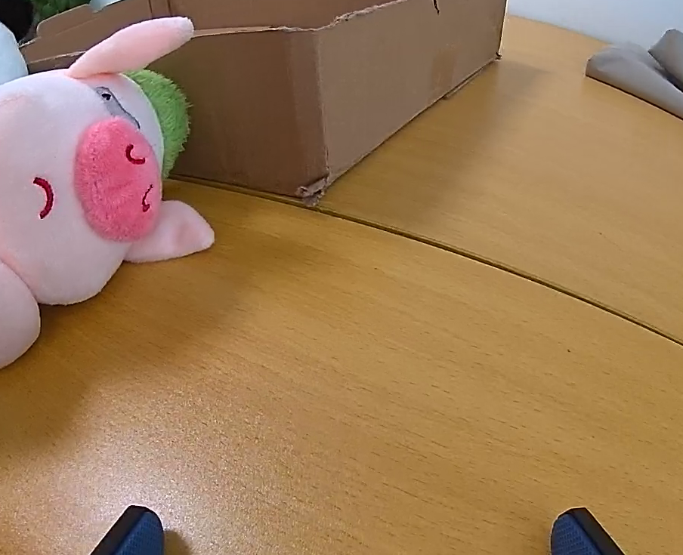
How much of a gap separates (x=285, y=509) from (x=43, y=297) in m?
0.12

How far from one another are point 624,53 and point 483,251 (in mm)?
425

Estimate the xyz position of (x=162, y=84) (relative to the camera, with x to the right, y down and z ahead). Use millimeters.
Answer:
(-77, -88, 181)

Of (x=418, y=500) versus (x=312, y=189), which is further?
(x=312, y=189)

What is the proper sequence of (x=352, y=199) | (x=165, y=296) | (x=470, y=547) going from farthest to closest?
1. (x=352, y=199)
2. (x=165, y=296)
3. (x=470, y=547)

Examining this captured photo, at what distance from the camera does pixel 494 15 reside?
36.1cm

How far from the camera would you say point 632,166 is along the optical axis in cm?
26.2

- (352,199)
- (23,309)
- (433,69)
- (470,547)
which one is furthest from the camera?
(433,69)

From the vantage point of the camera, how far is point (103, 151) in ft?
0.45

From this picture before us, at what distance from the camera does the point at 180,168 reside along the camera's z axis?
0.24 m

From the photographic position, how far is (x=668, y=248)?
0.639 feet

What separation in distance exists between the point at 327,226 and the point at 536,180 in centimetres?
12.1

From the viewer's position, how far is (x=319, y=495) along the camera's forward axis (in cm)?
11.3

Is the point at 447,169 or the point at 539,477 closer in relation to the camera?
the point at 539,477

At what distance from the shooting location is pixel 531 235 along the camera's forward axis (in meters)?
0.20

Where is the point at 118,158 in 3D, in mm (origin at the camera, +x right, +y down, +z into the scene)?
(-75, -43, 141)

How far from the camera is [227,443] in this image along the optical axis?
12.6cm

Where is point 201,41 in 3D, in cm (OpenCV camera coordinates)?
(-5.7, -10.1, 16.9)

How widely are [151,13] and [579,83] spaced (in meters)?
0.43

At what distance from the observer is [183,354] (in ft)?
0.50

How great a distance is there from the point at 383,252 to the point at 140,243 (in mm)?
103

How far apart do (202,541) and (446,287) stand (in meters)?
0.12

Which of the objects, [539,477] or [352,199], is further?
[352,199]
